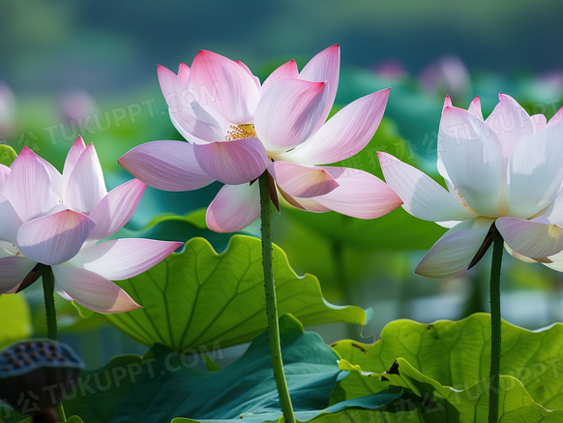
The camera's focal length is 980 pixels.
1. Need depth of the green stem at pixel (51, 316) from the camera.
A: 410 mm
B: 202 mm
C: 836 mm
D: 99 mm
C
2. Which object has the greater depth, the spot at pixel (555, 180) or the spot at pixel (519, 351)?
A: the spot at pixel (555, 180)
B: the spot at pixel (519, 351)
B
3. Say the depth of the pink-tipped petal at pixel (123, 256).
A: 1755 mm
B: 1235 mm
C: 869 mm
C
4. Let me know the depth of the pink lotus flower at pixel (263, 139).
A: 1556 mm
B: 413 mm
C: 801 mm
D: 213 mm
C
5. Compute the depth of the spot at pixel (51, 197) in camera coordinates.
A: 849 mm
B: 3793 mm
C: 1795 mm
A
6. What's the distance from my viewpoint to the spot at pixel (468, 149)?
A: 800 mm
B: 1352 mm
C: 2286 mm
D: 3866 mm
A
